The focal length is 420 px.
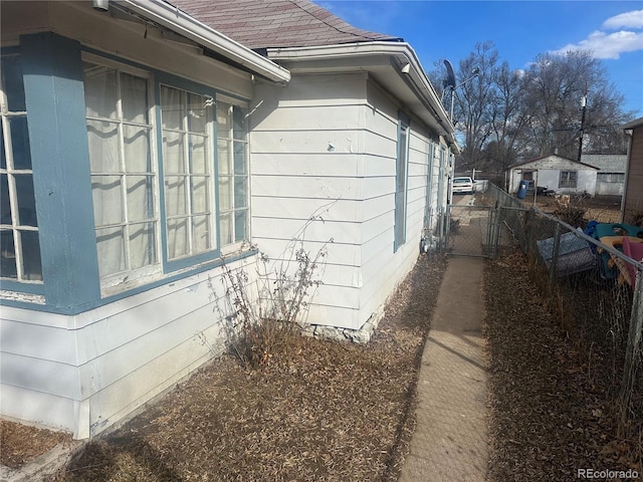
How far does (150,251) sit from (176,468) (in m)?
1.49

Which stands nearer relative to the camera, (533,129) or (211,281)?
(211,281)

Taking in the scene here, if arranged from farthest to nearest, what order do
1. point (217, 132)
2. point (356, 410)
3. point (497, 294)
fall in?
point (497, 294)
point (217, 132)
point (356, 410)

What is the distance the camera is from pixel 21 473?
2270 mm

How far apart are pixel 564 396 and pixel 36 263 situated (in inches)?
157

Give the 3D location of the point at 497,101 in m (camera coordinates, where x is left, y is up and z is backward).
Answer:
(-23.68, 18.69, -55.78)

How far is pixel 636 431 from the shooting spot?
2785 mm

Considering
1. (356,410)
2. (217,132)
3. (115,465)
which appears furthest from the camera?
(217,132)

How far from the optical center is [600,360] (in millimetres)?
3807

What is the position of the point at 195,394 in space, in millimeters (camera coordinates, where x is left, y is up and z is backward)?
(1013, -1230, -3336)

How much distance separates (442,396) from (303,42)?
3.35 metres

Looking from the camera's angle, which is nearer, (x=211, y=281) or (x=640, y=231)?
(x=211, y=281)

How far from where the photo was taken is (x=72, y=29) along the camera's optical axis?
2.36 m

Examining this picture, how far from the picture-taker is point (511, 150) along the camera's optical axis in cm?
5438

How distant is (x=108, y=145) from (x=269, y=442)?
7.37 ft

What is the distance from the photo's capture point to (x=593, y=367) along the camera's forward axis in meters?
3.73

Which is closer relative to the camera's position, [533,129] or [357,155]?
[357,155]

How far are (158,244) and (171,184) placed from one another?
506 mm

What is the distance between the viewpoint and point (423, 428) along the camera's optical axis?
9.97 ft

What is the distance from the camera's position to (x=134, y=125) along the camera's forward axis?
9.47ft

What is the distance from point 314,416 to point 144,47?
2890 millimetres

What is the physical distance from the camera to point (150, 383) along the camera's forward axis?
313 centimetres

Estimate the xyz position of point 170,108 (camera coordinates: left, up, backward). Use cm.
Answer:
(118, 103, -325)
